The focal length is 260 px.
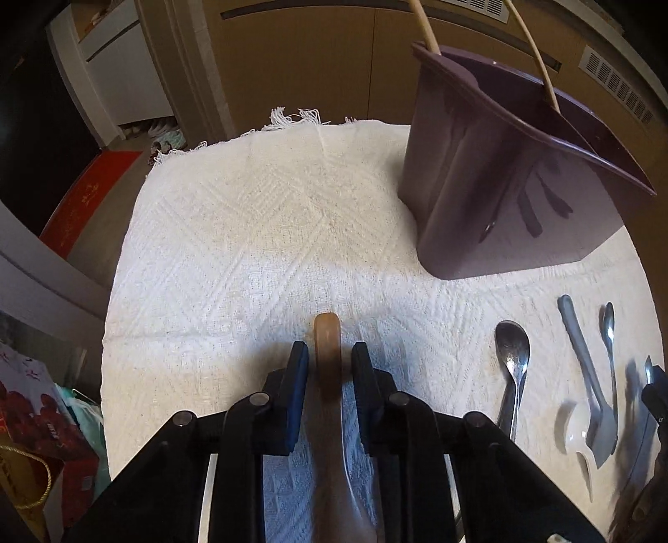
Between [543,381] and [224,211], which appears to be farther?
[224,211]

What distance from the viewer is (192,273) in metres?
0.145

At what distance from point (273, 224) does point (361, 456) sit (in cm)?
14.2

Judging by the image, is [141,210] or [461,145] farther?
[141,210]

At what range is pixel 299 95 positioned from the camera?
615 millimetres

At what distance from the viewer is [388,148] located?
0.615 feet

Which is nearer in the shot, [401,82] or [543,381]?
[543,381]

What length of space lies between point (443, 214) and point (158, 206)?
20.7 centimetres

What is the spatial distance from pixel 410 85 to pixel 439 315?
0.638 meters

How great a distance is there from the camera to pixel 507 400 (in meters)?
0.110

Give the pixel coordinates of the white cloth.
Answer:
(251, 234)

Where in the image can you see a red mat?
[88, 196]

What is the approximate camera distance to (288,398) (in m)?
0.081

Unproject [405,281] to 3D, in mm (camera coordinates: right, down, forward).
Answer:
(41, -2, 141)

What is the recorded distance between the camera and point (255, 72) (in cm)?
55.9

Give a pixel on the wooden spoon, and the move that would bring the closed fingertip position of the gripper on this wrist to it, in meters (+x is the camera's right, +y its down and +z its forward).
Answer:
[328,355], offset (-0.002, 0.000, -0.009)

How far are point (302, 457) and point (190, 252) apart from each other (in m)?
0.140

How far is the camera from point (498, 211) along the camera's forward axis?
0.269 feet

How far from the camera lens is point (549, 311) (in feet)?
0.428

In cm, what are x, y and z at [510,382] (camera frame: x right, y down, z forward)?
(10.2, 5.6, 11.4)
